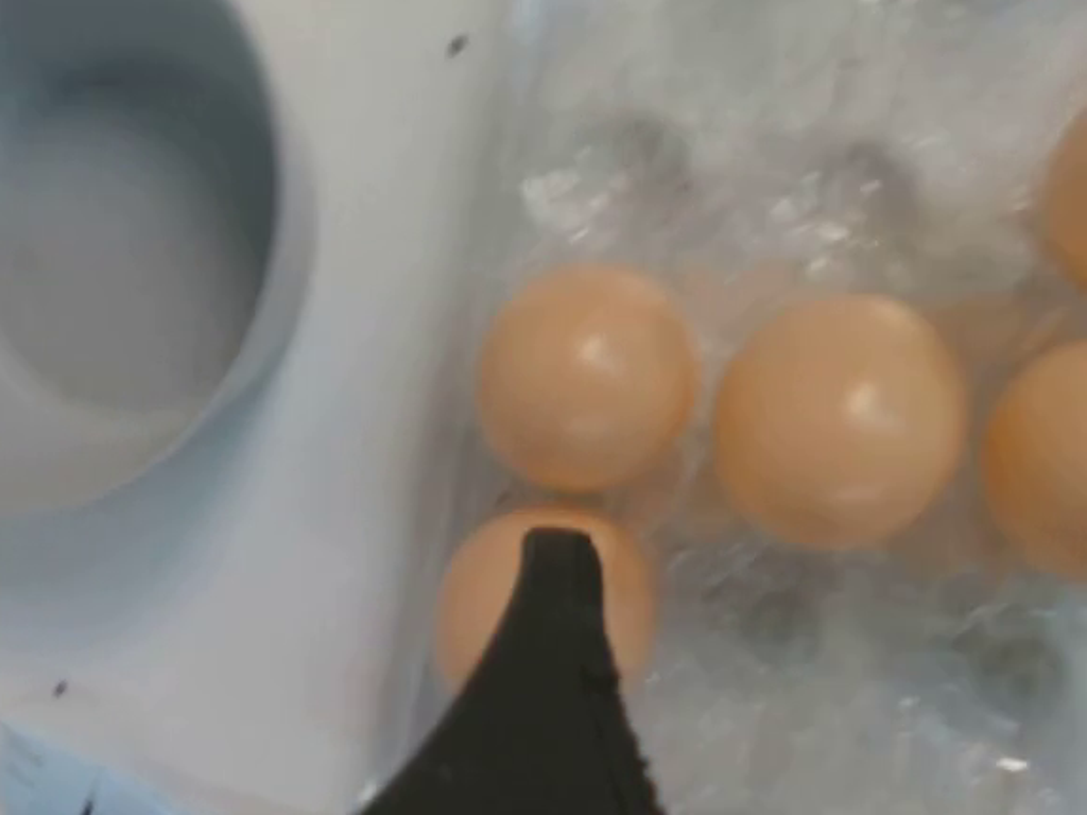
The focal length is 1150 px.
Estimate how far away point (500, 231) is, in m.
0.272
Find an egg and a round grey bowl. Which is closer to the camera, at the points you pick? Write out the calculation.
Egg: pixel (842, 413), depth ≈ 20.4 cm
Round grey bowl: pixel (97, 210), depth ≈ 30.0 cm
Comparison: 20.4 < 30.0
Closer to the camera: egg
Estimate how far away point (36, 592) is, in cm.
30.7
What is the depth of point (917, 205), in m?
0.245
